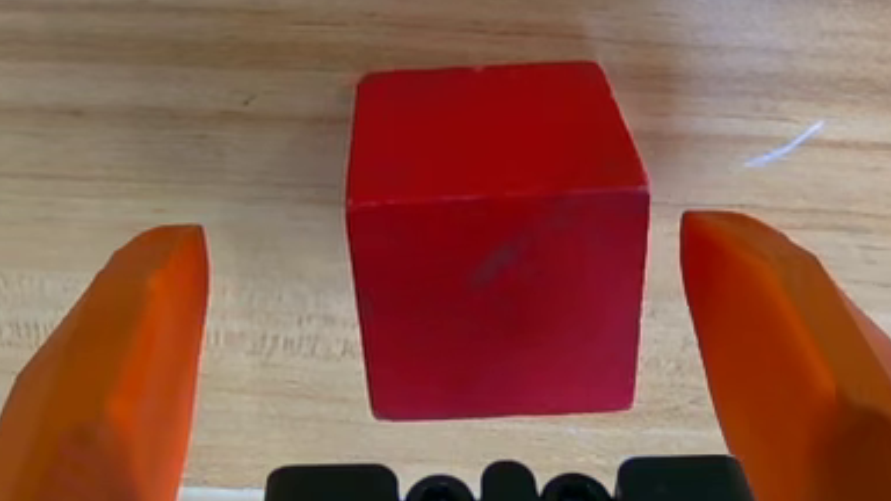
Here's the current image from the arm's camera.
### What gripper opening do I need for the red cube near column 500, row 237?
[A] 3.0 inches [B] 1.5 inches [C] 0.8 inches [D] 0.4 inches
B

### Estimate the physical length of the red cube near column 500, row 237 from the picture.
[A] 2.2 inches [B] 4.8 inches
A

